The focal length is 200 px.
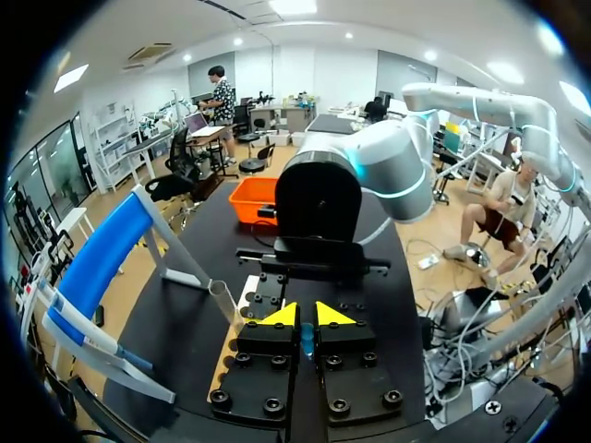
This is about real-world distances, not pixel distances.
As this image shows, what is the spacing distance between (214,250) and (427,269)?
5.197 ft

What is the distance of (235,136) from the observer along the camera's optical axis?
3.80 meters

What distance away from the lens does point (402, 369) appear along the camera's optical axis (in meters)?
0.28

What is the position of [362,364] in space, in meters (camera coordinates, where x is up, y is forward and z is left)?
(-0.056, 0.067, -0.024)

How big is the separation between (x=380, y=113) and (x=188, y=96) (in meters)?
5.61

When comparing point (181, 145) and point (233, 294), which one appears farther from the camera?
point (181, 145)

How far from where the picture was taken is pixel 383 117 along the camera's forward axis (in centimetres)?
375.3

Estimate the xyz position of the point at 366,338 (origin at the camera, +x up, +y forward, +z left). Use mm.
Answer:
(-48, 75, -27)

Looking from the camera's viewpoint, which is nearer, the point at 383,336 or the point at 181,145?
the point at 383,336

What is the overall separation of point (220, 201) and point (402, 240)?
1570 mm

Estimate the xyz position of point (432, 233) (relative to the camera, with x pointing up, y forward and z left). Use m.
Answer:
(-0.018, 1.749, -1.331)

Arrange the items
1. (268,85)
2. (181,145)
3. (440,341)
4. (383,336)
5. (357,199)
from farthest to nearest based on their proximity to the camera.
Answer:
(268,85), (181,145), (440,341), (383,336), (357,199)

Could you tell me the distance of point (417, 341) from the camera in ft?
1.05

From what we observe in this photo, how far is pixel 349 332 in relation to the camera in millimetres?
81

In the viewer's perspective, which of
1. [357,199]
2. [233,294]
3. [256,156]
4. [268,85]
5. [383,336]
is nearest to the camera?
[357,199]

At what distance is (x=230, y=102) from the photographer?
2.23 m

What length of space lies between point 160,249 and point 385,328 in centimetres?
191.1

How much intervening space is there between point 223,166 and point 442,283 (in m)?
2.88

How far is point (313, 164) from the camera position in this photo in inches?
5.18

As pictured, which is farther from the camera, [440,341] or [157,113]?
[157,113]

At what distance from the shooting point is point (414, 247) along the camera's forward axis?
62.47 inches

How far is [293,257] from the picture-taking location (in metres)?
0.17

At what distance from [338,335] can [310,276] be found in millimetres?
91
